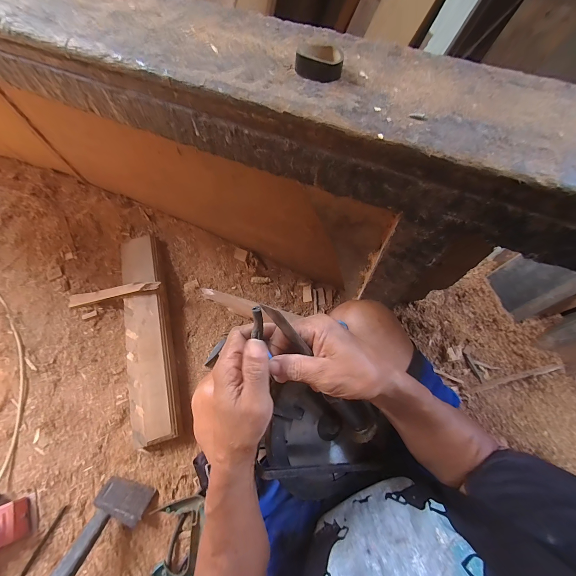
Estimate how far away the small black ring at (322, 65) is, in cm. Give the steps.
Endpoints: (294, 62), (343, 62)
Real size ~ 5.2 cm
Size in the image = 343 - 294 = 49 px
Focal length ~ 260 px
Distance from the camera = focal length * real size / size in the image = 260 * 5.2 / 49 = 27.6 cm
